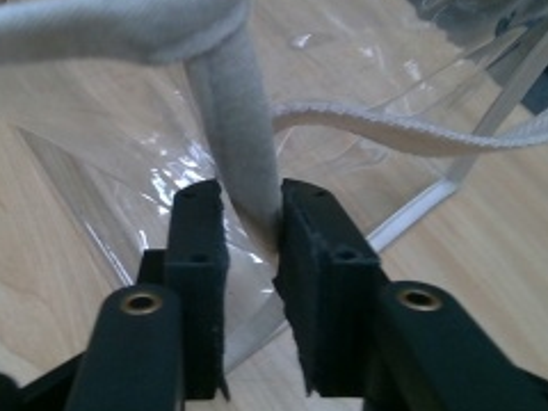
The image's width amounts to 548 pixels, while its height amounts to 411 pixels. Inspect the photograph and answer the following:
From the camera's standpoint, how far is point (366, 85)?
0.359m

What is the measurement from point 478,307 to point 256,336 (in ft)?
0.395

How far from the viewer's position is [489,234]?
0.990 ft

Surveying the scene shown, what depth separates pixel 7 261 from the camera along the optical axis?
216mm

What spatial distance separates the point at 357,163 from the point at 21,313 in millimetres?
201

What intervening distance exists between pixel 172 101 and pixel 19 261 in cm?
12.6

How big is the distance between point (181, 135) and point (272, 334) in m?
0.123

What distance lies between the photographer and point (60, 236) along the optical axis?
230 millimetres

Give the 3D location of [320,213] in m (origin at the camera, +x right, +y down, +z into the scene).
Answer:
(0.008, 0.001, 0.091)

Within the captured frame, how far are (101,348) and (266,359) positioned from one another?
17.7 cm

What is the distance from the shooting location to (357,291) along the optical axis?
0.077 meters

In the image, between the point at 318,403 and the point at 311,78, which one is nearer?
the point at 318,403

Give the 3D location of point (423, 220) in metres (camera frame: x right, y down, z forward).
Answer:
(0.083, 0.008, 0.295)

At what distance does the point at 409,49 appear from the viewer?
1.283ft

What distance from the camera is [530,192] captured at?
32.9 cm

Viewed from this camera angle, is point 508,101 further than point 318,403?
Yes

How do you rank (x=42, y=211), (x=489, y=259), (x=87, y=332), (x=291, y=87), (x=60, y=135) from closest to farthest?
(x=87, y=332)
(x=42, y=211)
(x=60, y=135)
(x=489, y=259)
(x=291, y=87)

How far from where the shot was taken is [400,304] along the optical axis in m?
0.071

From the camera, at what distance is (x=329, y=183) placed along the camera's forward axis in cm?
29.1

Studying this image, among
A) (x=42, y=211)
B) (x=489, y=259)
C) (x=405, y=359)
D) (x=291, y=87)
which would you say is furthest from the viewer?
(x=291, y=87)

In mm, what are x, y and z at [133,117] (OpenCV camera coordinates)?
(-82, -51, 279)

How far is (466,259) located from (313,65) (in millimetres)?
166

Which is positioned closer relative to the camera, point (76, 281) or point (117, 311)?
point (117, 311)
